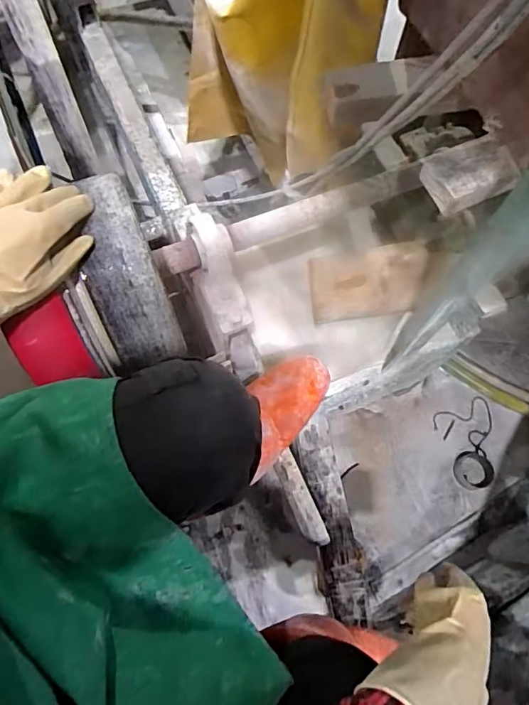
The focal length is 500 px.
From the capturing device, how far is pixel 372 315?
2.904 ft

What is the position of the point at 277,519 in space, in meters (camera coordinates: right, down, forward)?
(0.031, 0.393, 1.168)

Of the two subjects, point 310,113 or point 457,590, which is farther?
point 310,113

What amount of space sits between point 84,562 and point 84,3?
109.2 cm

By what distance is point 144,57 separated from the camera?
1.635m

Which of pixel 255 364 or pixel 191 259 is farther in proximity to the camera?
pixel 255 364

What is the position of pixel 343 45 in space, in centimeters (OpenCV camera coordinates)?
(10.5, -41.2, 66.5)

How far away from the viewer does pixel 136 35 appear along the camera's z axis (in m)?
1.650

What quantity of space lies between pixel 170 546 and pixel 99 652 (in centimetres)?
9.3

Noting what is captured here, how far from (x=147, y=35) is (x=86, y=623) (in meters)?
1.793

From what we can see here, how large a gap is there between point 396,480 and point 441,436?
0.164 metres

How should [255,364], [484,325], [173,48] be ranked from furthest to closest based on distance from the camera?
[173,48] → [484,325] → [255,364]

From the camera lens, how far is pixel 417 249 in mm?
863

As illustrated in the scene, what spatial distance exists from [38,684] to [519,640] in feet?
2.437

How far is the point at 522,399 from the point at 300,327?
0.741 metres

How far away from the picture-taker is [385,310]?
87.6cm

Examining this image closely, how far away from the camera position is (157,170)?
91.5 centimetres

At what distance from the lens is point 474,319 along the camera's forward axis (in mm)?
879

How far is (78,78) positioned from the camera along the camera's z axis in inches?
59.74

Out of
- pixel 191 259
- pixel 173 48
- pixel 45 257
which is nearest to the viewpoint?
pixel 45 257

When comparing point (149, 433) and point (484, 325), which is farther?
point (484, 325)

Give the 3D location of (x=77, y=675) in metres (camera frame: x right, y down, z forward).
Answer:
(-0.139, 0.240, 0.368)

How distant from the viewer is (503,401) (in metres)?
1.301
